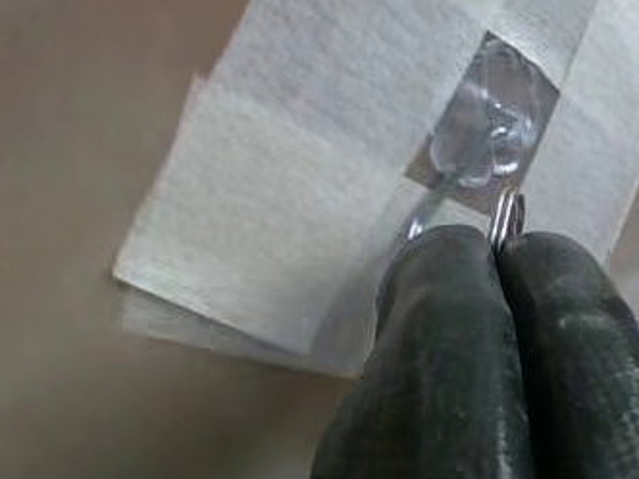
What's the depth to the surface at (291, 50)?
1: 21.7 cm
2: 10.4 cm
3: 5.0 cm
2
The surface at (20, 387) and the surface at (68, 112): distance?
1: 2.0 cm
2: 3.5 cm
3: 6.2 cm
2
When you look at this photo, can you tell me which of the two, the surface at (347, 272) or the surface at (16, 189), is positioned farther away from the camera that took it?
1: the surface at (16, 189)
2: the surface at (347, 272)
2
